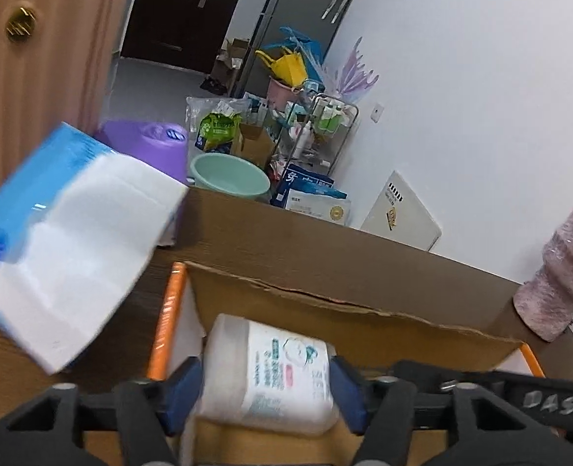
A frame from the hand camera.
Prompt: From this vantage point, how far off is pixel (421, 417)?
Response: roughly 9 centimetres

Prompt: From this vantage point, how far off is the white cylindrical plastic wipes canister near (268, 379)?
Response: roughly 20 centimetres

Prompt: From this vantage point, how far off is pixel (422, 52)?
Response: roughly 142 centimetres

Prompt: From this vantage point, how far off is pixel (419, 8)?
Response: roughly 147 centimetres

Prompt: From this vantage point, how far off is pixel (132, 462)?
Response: roughly 5 centimetres

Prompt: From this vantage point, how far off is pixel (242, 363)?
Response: roughly 20 centimetres

